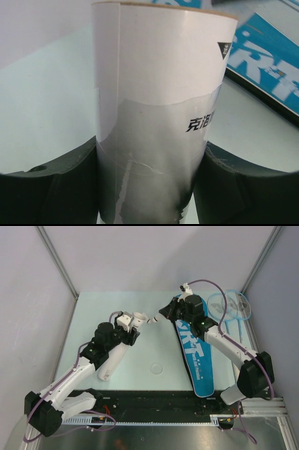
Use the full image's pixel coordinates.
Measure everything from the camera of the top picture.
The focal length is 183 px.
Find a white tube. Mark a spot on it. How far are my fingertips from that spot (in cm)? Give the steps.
Where the fingertips would meet: pixel (148, 135), depth: about 14.9 cm
White tube: pixel (154, 70), depth: about 6.6 cm
Forward = object depth - fingertip depth = 6.6 - 14.9 = -8.3 cm
Right of the fingertips: about 0.3 cm
Down from the fingertips: about -3.3 cm
Total distance = sqrt(forward^2 + right^2 + down^2) = sqrt((-8.3)^2 + 0.3^2 + (-3.3)^2) = 8.9 cm
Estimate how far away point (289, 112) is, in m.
0.364
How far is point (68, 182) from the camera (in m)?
0.080
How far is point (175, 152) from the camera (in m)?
0.083
